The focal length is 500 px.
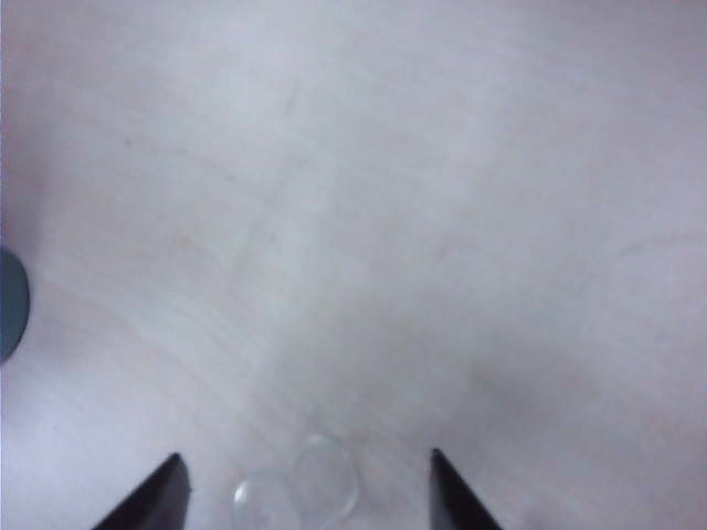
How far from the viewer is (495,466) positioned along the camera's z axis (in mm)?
123

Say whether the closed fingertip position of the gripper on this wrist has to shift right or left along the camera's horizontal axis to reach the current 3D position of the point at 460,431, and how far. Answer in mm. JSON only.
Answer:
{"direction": "right", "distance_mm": 34}

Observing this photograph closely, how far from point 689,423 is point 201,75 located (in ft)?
0.553

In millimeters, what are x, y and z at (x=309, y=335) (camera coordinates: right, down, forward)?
(-14, 21, 144)

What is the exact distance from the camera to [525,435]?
0.398 feet

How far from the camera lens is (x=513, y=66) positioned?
132mm

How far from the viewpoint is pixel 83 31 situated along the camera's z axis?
0.189 metres

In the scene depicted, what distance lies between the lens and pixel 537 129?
5.05 inches

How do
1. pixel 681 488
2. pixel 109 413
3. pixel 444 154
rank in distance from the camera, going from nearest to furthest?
pixel 681 488 → pixel 444 154 → pixel 109 413

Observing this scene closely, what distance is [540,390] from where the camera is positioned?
121 millimetres

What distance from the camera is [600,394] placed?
117mm

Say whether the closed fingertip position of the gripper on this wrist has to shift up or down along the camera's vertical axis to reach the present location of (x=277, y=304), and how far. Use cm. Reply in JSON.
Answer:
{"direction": "up", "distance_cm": 2.5}

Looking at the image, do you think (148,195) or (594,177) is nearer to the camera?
(594,177)

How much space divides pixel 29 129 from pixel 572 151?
194 mm

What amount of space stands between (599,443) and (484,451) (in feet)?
0.086

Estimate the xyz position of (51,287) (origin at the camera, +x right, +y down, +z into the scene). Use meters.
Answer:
(-0.110, 0.009, 0.180)

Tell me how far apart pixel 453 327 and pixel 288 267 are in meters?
0.051

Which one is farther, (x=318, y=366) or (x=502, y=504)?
(x=318, y=366)

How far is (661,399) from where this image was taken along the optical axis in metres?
0.113

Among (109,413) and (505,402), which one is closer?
(505,402)

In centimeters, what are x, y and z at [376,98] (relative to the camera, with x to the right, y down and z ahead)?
(0.5, -4.7, 14.5)

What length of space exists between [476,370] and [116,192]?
134 millimetres

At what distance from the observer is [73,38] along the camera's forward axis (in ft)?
0.627

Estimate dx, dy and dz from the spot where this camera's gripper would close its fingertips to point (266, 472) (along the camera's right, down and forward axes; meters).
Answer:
(-0.018, 0.022, 0.048)

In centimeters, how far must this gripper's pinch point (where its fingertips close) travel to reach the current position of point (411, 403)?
4.2

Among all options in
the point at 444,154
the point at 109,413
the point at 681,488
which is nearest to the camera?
the point at 681,488
